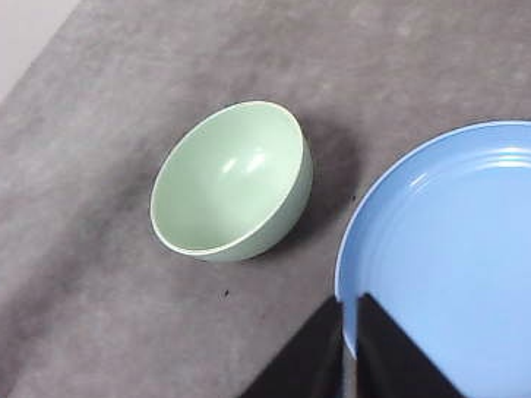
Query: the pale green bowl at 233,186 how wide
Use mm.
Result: 131
